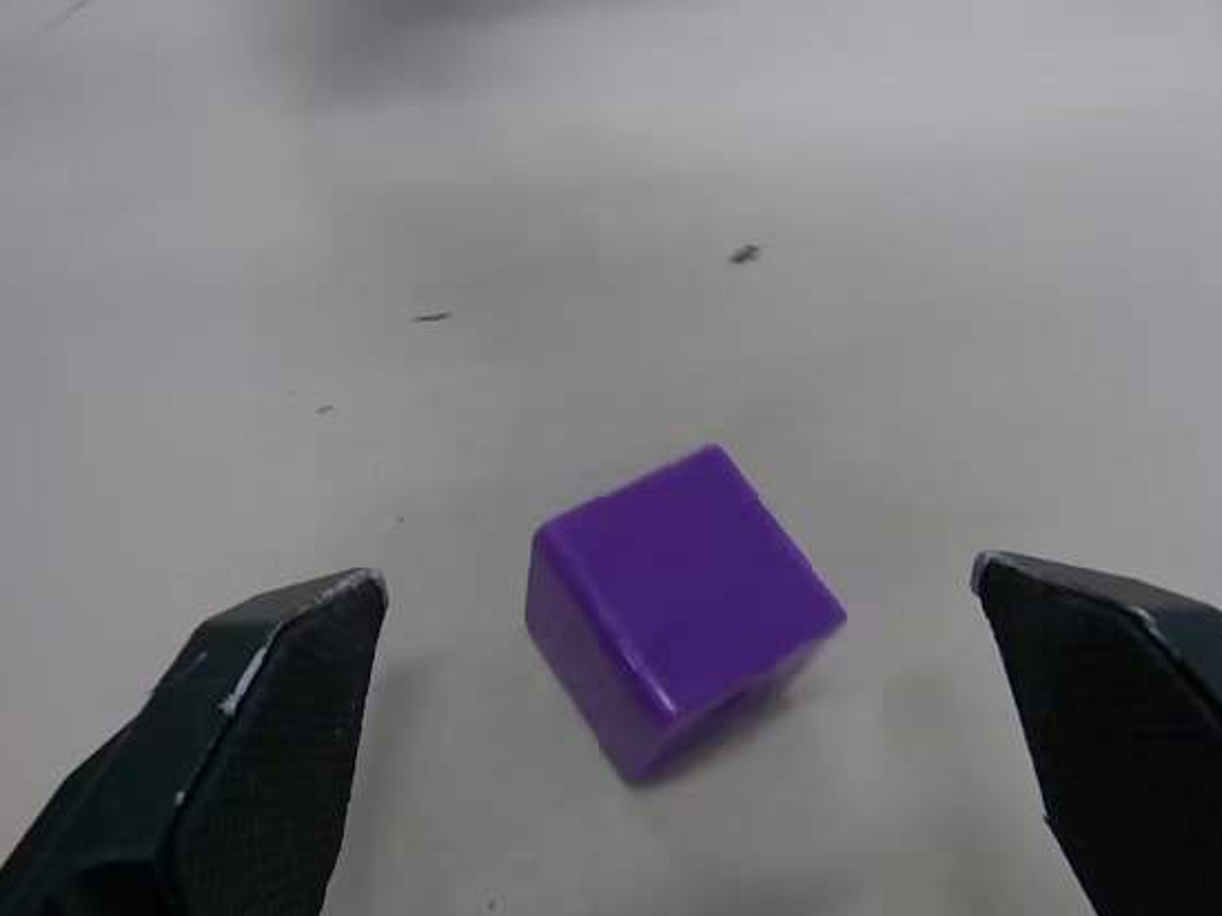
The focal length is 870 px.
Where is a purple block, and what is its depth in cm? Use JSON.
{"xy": [675, 604], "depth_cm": 10.7}
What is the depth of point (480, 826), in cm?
11.8
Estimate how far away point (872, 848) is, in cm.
12.0
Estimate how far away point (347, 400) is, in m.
0.151
